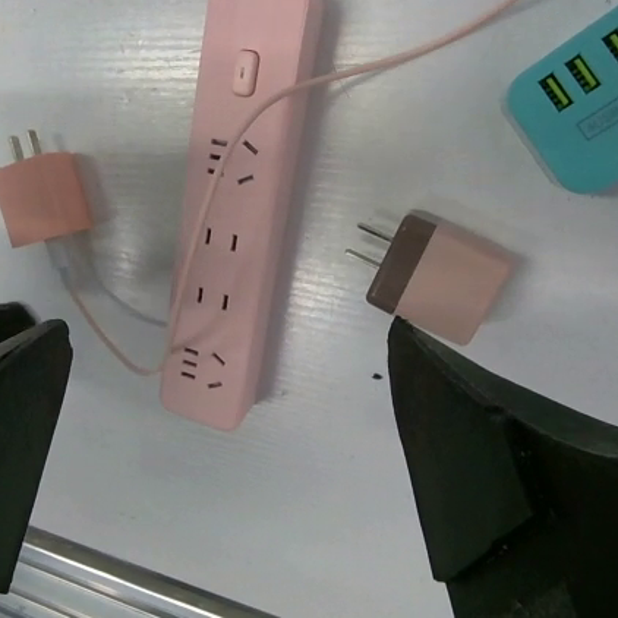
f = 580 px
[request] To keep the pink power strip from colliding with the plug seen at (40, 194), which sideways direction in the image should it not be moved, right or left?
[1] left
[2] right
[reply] [1]
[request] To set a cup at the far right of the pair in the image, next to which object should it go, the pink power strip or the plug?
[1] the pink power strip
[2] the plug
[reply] [1]
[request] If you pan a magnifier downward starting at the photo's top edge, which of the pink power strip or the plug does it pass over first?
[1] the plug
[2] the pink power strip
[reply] [2]
